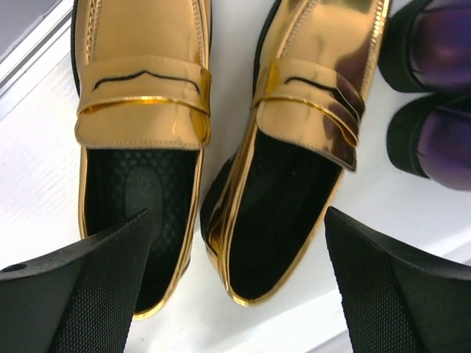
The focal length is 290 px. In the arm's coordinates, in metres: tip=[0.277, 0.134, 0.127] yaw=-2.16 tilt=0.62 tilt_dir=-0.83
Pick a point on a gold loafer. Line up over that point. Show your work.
Gold loafer: pixel (244, 245)
Going straight down, the gripper lands at: (216, 163)
Offset right in the image ≈ 0.016 m
Offset up in the image ≈ -0.057 m
Image right, in the arm's axes = (cos(yaw), sin(yaw)) = (cos(-2.16), sin(-2.16)) = (-0.556, -0.831)
Image up, in the arm's axes = (-sin(yaw), cos(yaw)) = (0.831, -0.556)
Move = offset right · image right + offset up · image up = 0.016 · (-0.556, -0.831) + (-0.057) · (0.831, -0.556) = (-0.056, 0.018) m
Target = tip + move = (0.277, 0.134) + (-0.056, 0.018) = (0.221, 0.152) m
Length of the move = √((-0.056)² + 0.018²) = 0.059 m
Lined up to begin with (within 0.02 m)? 0.059 ≥ 0.02, so no
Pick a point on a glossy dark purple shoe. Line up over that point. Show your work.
Glossy dark purple shoe: pixel (425, 51)
Going straight down, the gripper lands at: (216, 163)
Offset right in the image ≈ 0.149 m
Offset up in the image ≈ 0.090 m
Image right, in the arm's axes = (cos(yaw), sin(yaw)) = (cos(-2.16), sin(-2.16)) = (-0.556, -0.831)
Image up, in the arm's axes = (-sin(yaw), cos(yaw)) = (0.831, -0.556)
Move = offset right · image right + offset up · image up = 0.149 · (-0.556, -0.831) + 0.090 · (0.831, -0.556) = (-0.008, -0.174) m
Target = tip + move = (0.277, 0.134) + (-0.008, -0.174) = (0.269, -0.040) m
Length of the move = √((-0.008)² + (-0.174)²) = 0.174 m
Lined up to begin with (within 0.02 m)? 0.174 ≥ 0.02, so no
